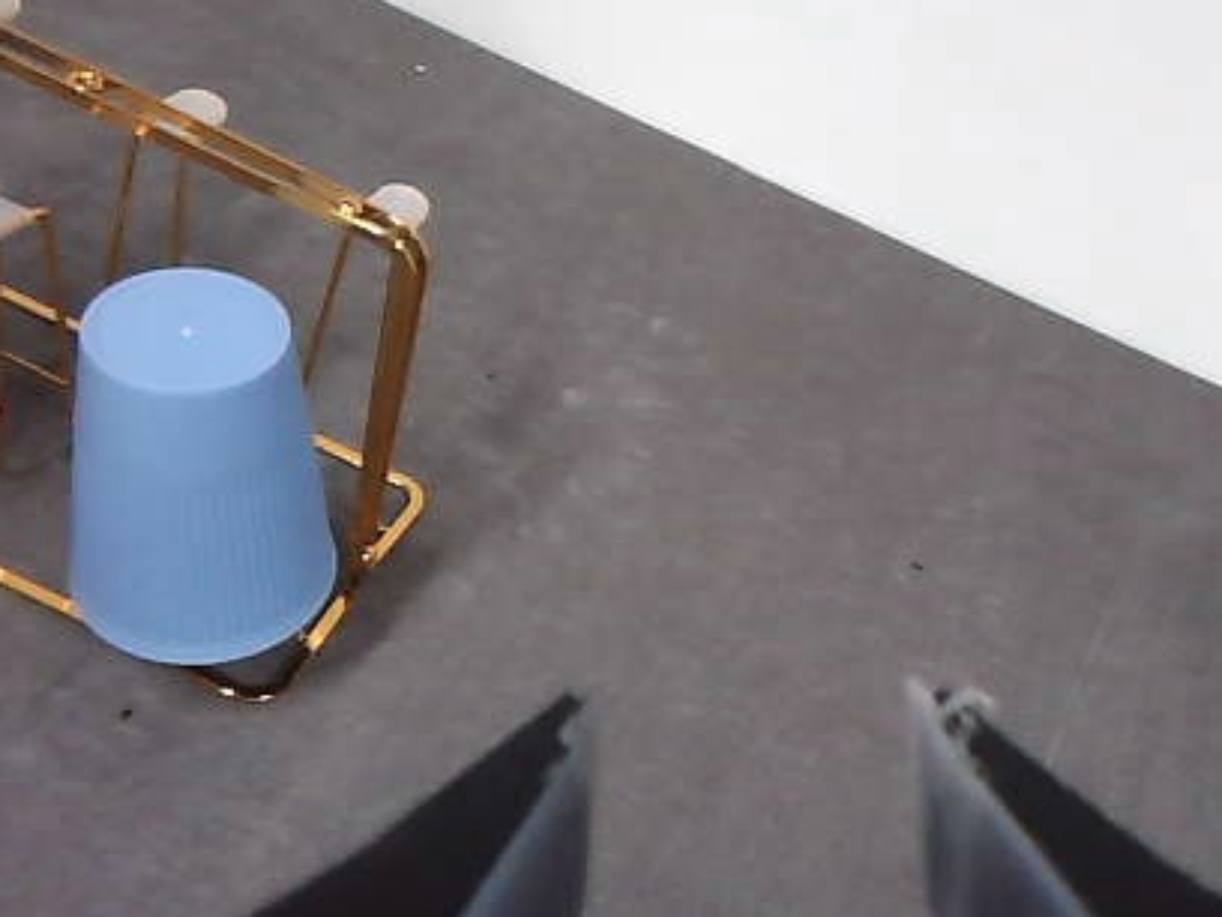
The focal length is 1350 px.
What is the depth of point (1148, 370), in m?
0.860
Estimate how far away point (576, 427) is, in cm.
63.4
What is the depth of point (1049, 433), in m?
0.768
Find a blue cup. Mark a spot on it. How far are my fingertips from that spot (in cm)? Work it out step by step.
Where the fingertips would meet: pixel (778, 726), depth ≈ 13.4 cm
Blue cup: pixel (199, 513), depth ≈ 39.5 cm
Forward = object depth − fingertip depth = 39.5 − 13.4 = 26.1 cm
Right of the fingertips ≈ -16.9 cm
Down from the fingertips ≈ -1.2 cm
Straight-line distance = √(forward² + right² + down²) = √(26.1² + (-16.9)² + (-1.2)²) = 31.1 cm
